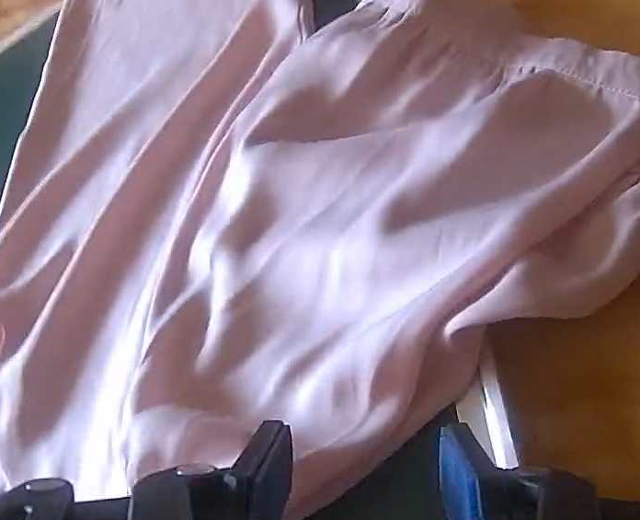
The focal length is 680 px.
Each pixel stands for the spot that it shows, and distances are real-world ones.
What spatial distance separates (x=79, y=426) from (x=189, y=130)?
0.559 ft

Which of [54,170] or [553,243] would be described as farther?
[54,170]

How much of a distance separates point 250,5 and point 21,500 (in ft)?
1.23

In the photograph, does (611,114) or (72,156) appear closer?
(611,114)

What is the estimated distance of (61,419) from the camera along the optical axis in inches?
11.55

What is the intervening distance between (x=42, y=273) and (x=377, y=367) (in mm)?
219

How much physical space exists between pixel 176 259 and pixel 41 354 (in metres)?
0.09

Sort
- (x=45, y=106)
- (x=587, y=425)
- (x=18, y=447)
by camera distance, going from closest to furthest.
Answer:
(x=587, y=425) → (x=18, y=447) → (x=45, y=106)

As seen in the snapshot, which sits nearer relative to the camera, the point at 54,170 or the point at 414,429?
the point at 414,429

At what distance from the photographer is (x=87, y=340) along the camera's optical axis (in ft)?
1.03

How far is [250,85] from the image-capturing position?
0.36 m

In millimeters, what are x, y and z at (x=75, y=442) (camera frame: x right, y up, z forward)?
(-107, -78, 280)

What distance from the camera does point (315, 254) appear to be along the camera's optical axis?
10.31 inches

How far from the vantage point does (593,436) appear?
8.14 inches

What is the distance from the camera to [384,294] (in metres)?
0.23

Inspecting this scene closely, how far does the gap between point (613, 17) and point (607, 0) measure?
1.6cm

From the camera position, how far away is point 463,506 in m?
0.11

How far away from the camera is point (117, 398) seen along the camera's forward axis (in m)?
0.28

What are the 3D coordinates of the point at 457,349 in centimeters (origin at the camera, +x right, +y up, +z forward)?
(4.3, -2.8, 21.4)

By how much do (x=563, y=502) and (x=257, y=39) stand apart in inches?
13.84

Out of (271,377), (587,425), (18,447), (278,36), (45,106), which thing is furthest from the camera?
(45,106)

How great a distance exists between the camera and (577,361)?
22.4 centimetres

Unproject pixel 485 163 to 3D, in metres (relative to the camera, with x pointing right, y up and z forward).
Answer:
(0.060, 0.035, 0.244)
